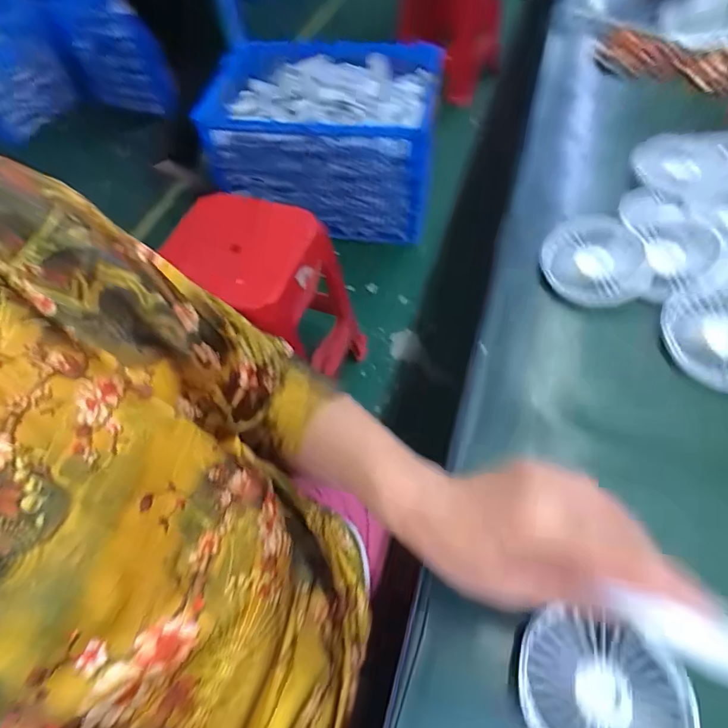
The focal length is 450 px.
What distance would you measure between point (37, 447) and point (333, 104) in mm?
1304

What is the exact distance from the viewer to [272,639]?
0.25 meters

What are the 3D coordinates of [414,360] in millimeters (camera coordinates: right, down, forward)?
(129, -10, 1169)

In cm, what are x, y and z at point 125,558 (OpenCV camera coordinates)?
(-10.0, 8.2, 19.0)

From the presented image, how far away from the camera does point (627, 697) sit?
251mm

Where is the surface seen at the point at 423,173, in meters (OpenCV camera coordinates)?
(0.163, -0.522, 1.251)

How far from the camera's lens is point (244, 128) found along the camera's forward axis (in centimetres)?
119.7

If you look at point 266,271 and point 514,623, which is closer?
point 514,623

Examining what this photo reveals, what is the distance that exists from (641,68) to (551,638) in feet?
2.39

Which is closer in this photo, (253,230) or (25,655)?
(25,655)

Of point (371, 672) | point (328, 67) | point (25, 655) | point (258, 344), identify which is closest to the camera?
point (25, 655)

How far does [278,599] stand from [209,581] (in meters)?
0.05

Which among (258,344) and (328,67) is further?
(328,67)

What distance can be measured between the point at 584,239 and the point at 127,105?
1974 mm

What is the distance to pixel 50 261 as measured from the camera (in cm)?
19.0

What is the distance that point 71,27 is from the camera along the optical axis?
1.53 m

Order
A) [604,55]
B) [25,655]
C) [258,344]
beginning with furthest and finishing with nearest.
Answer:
[604,55] > [258,344] > [25,655]

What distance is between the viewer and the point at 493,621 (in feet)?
0.96

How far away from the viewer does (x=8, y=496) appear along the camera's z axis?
0.16 m

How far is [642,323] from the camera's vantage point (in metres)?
0.39

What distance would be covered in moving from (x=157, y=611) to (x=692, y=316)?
438 mm

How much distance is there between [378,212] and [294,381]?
110.1 cm

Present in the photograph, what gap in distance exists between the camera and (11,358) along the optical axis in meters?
0.17
